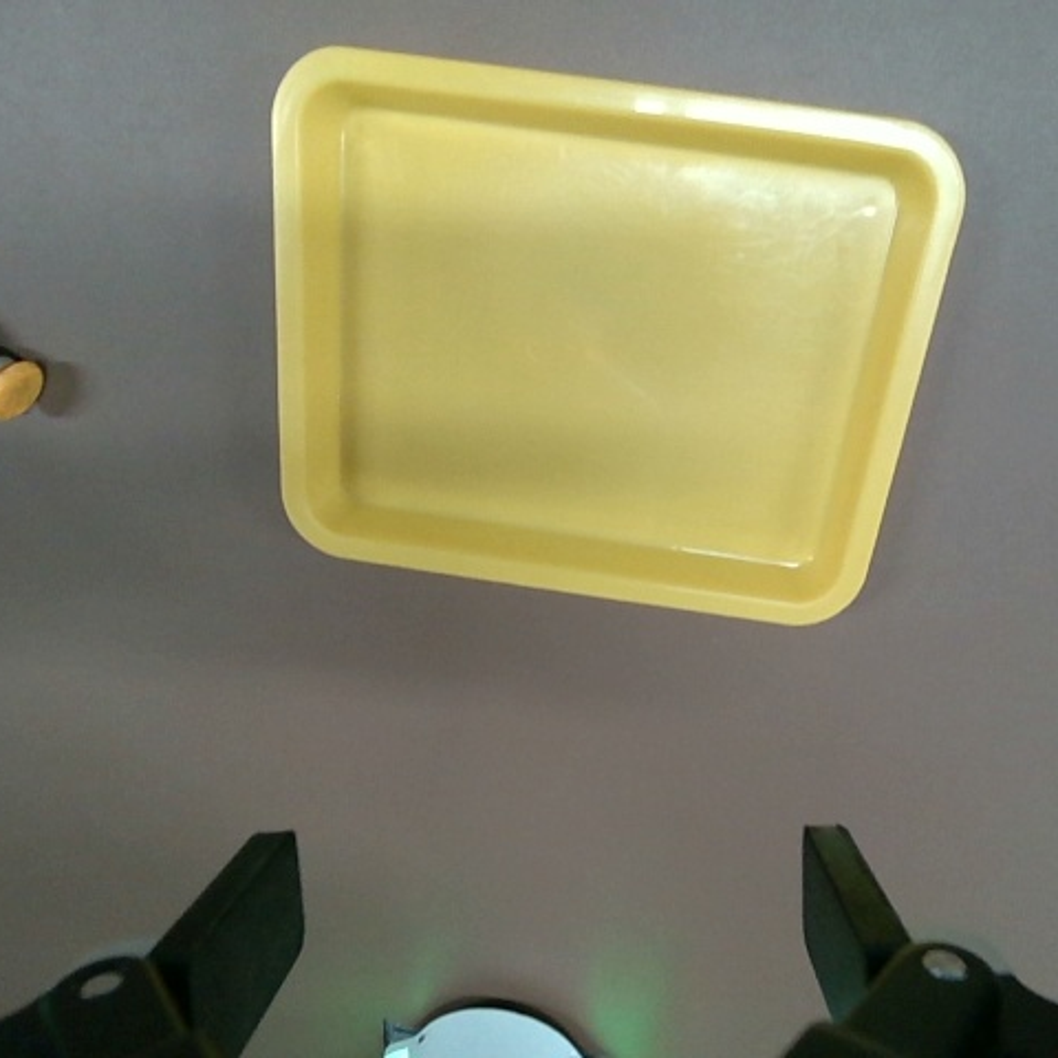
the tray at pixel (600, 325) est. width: 33 cm
